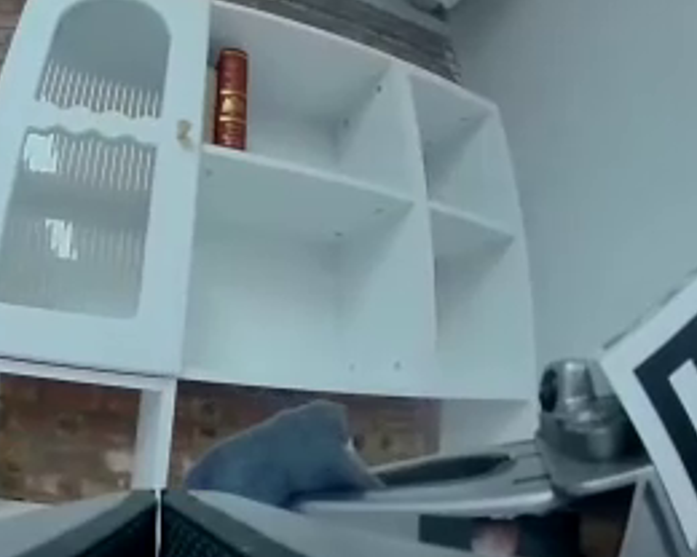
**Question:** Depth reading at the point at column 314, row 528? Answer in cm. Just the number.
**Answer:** 9.0

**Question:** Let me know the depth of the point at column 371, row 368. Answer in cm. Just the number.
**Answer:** 77.5

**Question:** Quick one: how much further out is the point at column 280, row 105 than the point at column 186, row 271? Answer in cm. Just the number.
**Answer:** 41.7

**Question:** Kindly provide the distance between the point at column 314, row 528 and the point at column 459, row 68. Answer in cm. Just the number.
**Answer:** 171.3

